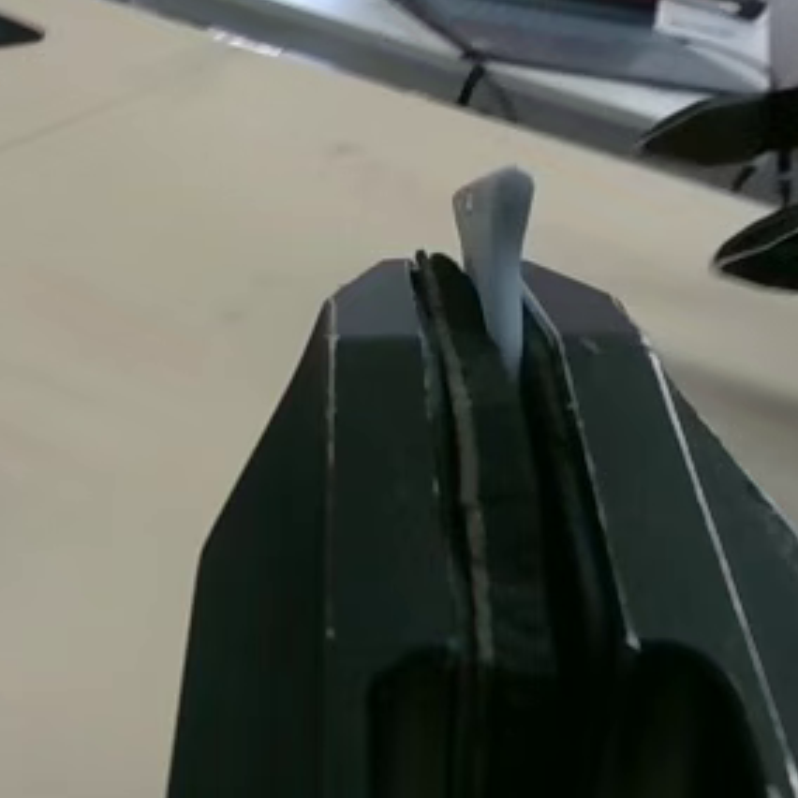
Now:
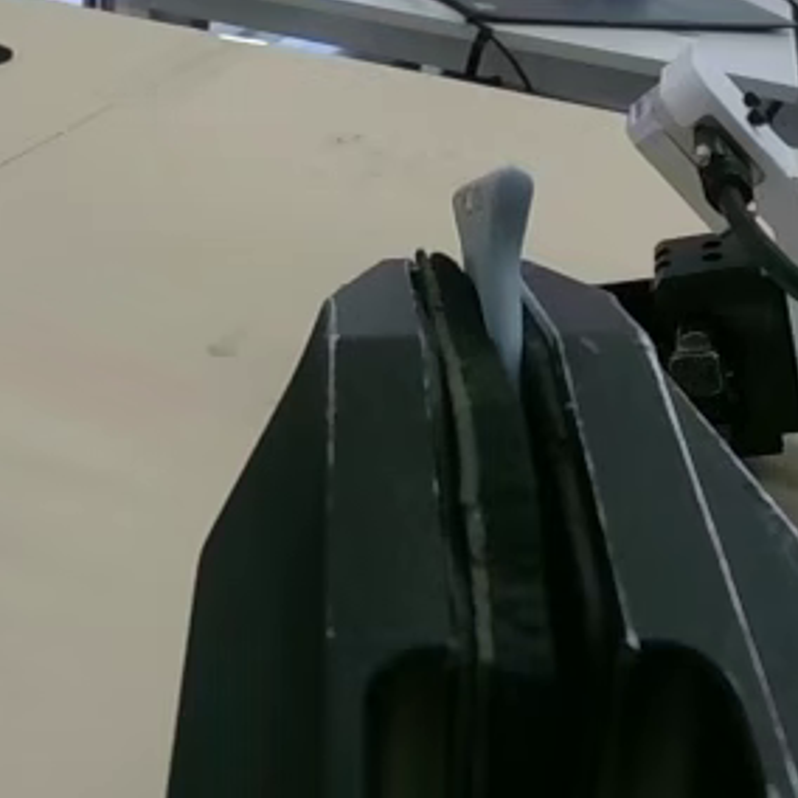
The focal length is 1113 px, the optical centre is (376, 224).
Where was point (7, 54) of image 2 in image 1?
[38, 35]
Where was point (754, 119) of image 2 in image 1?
moved
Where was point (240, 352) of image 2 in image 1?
[246, 320]
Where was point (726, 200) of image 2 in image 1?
moved
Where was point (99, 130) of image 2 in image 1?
[122, 114]
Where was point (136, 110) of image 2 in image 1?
[156, 101]
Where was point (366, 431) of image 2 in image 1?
on the gripper
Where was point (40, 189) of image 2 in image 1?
[69, 160]
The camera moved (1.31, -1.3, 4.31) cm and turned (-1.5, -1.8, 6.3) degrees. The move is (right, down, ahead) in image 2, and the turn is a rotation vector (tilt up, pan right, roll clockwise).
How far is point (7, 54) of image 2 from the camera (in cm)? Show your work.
Match in image 1: (38, 35)
Lens distortion: small
Corrected for the turn = (38, 35) rotated by (1.5, 1.8, -6.3) degrees = (54, 43)
Shift in x = 54 − 7 = 47 px
Pixels from centre = 54 − 376 = -322 px
Depth = (focal length × move right − pixels from centre × move ahead) / shift = (1113 × 1.31 − (-322) × 4.31) / 47 = (1458.03 − (-1387.82)) / 47 = 2845.85 / 47 = 60.5 cm
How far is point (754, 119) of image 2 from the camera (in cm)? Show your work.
Match in image 1: it moved, so can't triangulate
Depth by eye ≈ 30.2 cm
